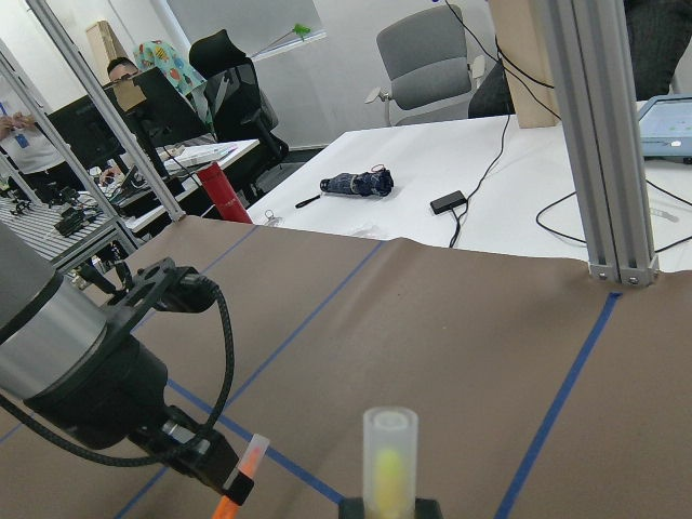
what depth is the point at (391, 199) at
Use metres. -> 1.238 metres
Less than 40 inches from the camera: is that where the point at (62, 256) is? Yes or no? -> No
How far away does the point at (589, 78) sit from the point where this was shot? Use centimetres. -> 45.9 centimetres
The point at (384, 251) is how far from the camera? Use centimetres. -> 85.6 centimetres
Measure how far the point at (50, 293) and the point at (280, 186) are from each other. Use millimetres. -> 1330 millimetres
